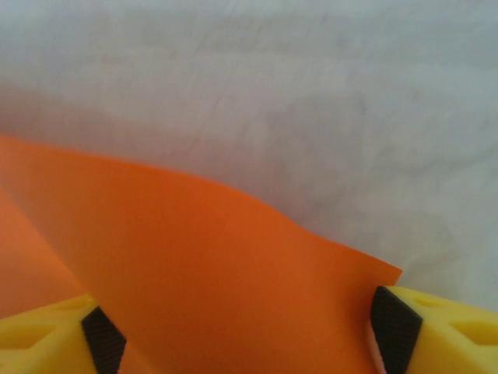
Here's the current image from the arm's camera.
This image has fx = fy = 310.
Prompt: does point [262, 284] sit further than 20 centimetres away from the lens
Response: No.

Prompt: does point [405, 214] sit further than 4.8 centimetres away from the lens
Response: Yes.

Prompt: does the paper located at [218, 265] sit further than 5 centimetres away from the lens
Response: Yes.

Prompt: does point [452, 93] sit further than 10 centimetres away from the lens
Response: No.

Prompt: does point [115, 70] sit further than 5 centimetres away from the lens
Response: Yes.

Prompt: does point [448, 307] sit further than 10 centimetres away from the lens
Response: No.

